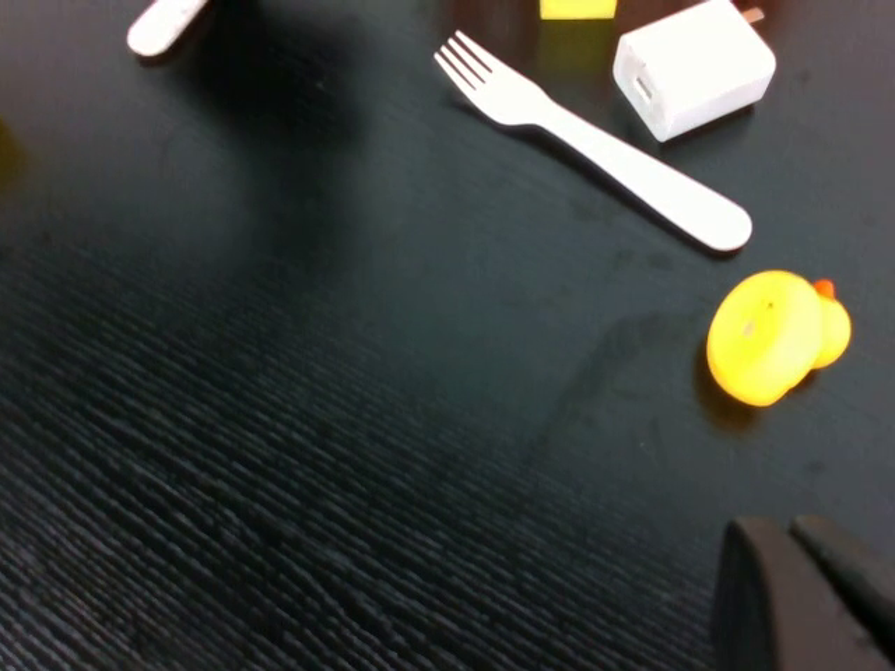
fork in frame - yes
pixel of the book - not visible
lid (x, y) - not visible
the yellow rubber duck observed depth - 30.2 cm
